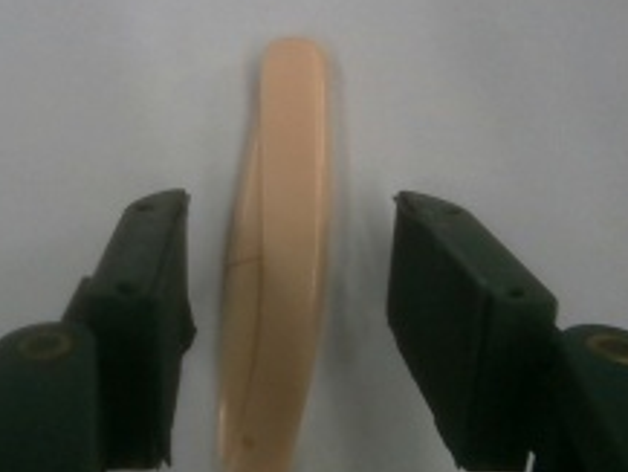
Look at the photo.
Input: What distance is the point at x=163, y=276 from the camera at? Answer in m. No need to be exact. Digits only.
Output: 0.07
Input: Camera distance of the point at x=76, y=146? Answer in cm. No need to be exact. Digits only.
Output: 11
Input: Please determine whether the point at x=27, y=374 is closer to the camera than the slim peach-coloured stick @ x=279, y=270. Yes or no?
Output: Yes.
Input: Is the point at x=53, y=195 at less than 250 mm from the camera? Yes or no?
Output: Yes.
